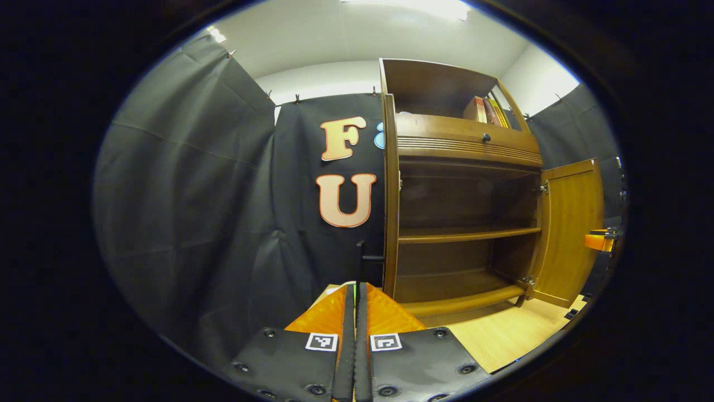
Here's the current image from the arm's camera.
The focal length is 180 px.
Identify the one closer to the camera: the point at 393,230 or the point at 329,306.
point at 329,306
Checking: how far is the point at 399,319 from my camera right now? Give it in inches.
2.7
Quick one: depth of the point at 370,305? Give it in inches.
3.4
